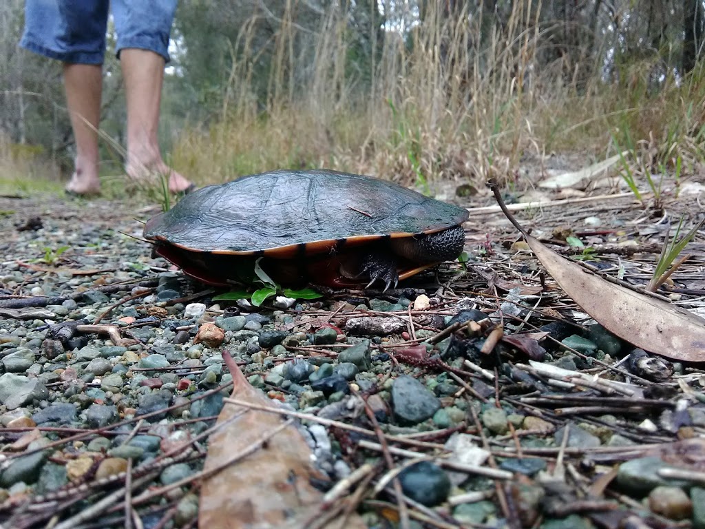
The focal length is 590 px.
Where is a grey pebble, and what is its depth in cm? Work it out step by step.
Position in the image: (375, 326)
Opposite edges: (345, 326), (405, 326)
Size in pixels = 405 - 345 = 60 px
Physical size ≈ 3.2 cm
Distance = focal length × physical size / size in pixels = 590 × 3.2 / 60 = 31.5 cm
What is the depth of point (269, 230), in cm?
36.4
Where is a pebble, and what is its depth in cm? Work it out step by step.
Position in the image: (644, 475)
Opposite edges: (617, 474), (687, 482)
Size in pixels = √((687 - 617)² + (482 - 474)²) = 70 px
Physical size ≈ 2.4 cm
Distance = focal length × physical size / size in pixels = 590 × 2.4 / 70 = 20.2 cm
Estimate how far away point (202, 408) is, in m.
0.251
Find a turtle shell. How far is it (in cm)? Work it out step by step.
Position in the image: (296, 215)
Opposite edges: (146, 226), (465, 209)
Size in pixels = √((465 - 146)² + (226 - 209)²) = 319 px
Physical size ≈ 20.6 cm
Distance = focal length × physical size / size in pixels = 590 × 20.6 / 319 = 38.1 cm
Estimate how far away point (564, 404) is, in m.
0.242
